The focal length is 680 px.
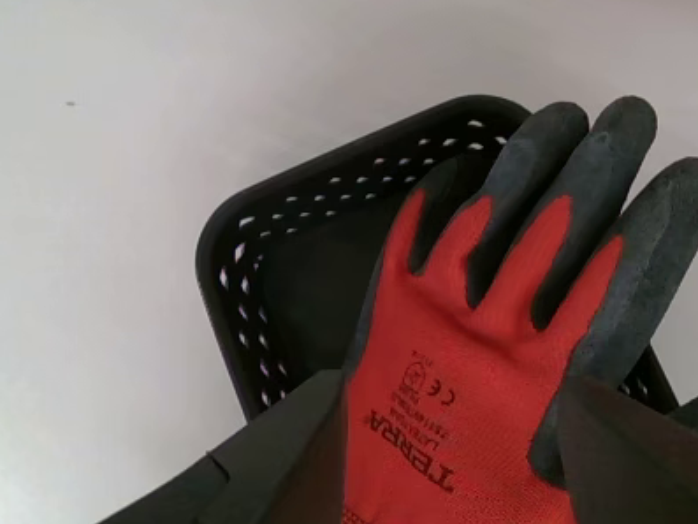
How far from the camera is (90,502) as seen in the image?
0.992 ft

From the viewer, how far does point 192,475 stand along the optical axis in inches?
2.75

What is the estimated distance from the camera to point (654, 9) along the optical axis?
0.29 metres

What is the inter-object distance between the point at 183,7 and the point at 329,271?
149 millimetres

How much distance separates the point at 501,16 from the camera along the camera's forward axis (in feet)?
1.01

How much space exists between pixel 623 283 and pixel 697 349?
0.439ft

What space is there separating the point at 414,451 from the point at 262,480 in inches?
4.80

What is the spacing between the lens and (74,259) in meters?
0.32

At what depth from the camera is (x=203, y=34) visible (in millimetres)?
330

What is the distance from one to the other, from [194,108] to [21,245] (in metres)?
0.10

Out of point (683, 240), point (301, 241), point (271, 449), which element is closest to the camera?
point (271, 449)

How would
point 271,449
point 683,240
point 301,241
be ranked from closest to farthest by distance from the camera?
point 271,449
point 683,240
point 301,241

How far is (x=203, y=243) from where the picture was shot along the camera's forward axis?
0.25 m

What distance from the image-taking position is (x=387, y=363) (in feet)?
0.63

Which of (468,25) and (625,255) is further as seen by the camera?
(468,25)

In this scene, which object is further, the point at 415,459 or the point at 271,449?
the point at 415,459

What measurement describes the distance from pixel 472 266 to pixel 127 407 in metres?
0.19

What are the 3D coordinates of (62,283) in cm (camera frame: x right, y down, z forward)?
(-13.1, 1.0, 32.0)

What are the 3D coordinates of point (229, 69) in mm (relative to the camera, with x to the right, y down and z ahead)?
(-55, -90, 324)

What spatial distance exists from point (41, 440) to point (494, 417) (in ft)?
0.74

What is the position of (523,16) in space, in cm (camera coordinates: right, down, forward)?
(7.9, -11.1, 30.5)

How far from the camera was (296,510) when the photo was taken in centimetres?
7.1
